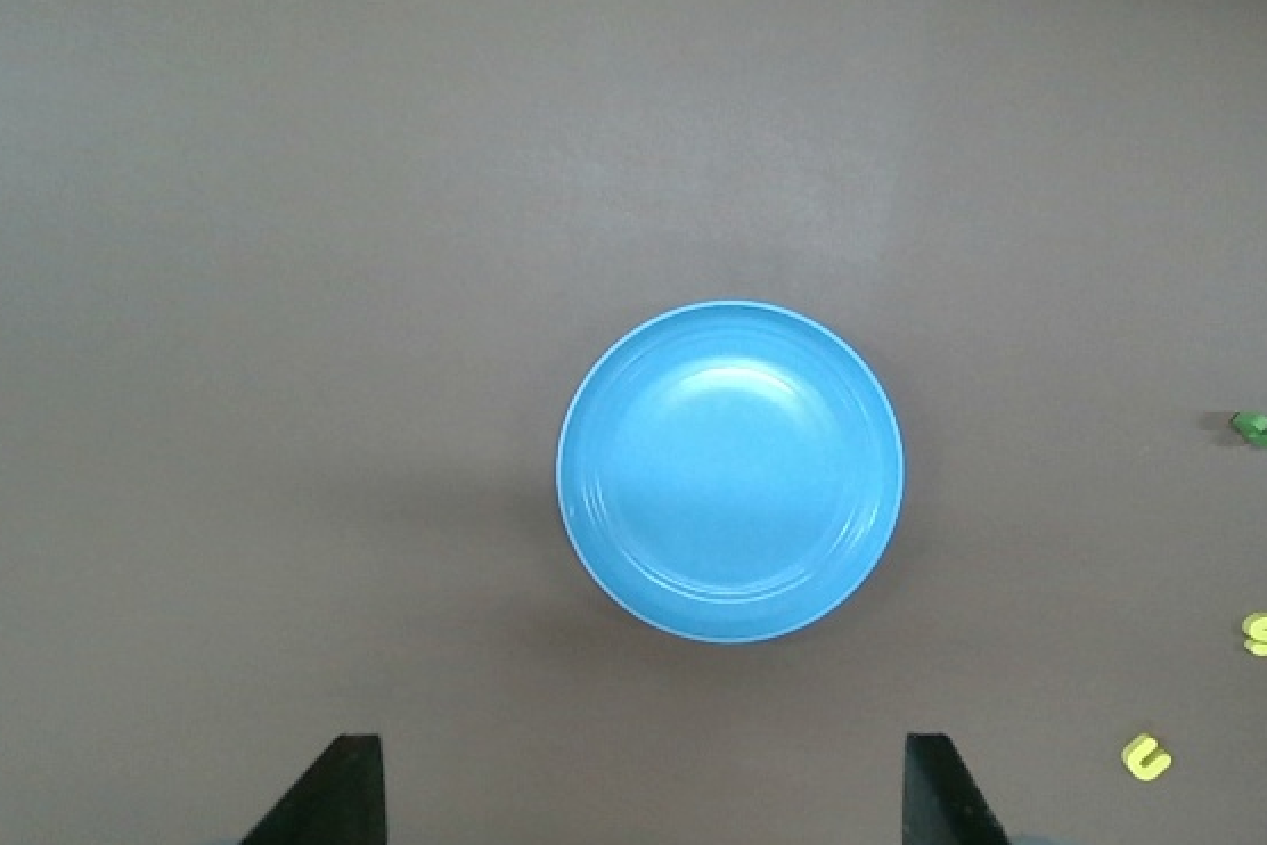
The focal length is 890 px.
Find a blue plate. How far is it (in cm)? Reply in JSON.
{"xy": [728, 445], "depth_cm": 51.8}
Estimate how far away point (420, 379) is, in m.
0.518
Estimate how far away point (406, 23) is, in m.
0.496
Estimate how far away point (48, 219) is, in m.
0.506
